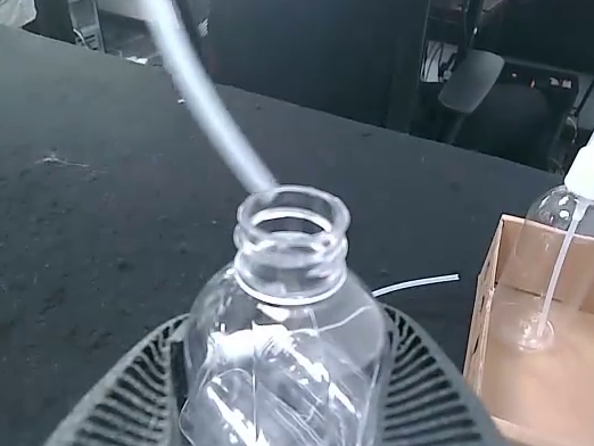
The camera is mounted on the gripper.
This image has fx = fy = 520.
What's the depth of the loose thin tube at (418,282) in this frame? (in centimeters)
roughly 34.9 cm
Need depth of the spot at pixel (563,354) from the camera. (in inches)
roughly 12.3 in
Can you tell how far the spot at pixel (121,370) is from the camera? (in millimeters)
roughly 101 mm
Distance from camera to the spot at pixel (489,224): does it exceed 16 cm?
yes
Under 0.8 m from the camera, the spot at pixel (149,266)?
yes
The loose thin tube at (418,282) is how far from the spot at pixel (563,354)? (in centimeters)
roughly 9.5 cm
